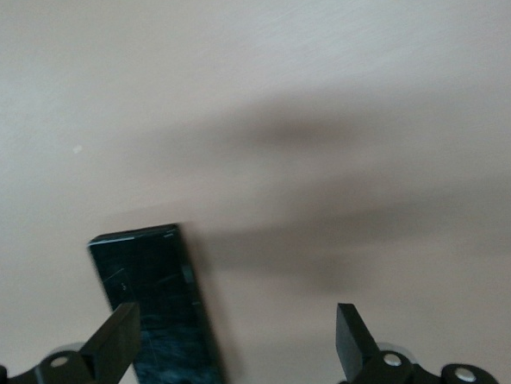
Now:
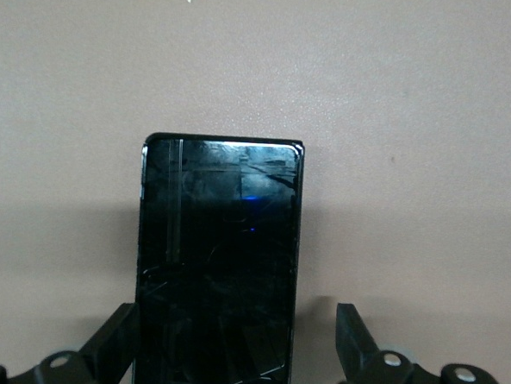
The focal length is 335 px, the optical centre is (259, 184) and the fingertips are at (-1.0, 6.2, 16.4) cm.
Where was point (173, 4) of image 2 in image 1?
[68, 156]
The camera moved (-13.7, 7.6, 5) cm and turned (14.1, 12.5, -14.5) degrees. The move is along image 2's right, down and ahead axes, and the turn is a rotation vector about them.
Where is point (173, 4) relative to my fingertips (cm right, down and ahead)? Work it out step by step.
Same point in image 1: (68, 156)
Lens distortion: small
Without the rotation = (68, 156) rotated by (-14.1, -12.5, 14.5) degrees = (-36, 176)
Shift in x = -36 - 173 = -209 px
Pixels from centre = -36 - 259 = -295 px
Depth = (focal length * move right - pixels from centre * move ahead) / shift = (335 * (-13.7) - (-295) * 5) / (-209) = (-4589.5 - (-1475)) / (-209) = -3114.5 / (-209) = 14.9 cm
Right of the camera = (x - centre x) * depth / focal length = (173 - 259) * 14.9 / 335 = -3.8 cm
Down from the camera = (y - centre y) * depth / focal length = (4 - 184) * 14.9 / 335 = -8.0 cm
From the fingertips = (right, down, depth) - fingertips = (-3.8, -8.0, 14.9) - (-1.0, 6.2, 16.4) = (-2.8, -14.2, -1.5) cm
Between the fingers? no
